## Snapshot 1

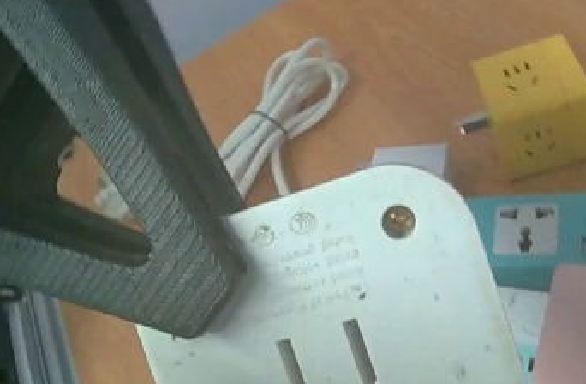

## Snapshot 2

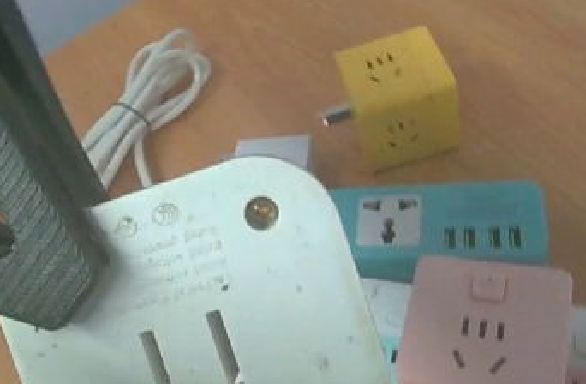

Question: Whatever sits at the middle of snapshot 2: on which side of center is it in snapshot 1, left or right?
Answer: right

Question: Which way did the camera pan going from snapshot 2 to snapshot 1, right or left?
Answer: left

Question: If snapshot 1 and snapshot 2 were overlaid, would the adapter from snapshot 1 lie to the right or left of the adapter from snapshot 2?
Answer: right

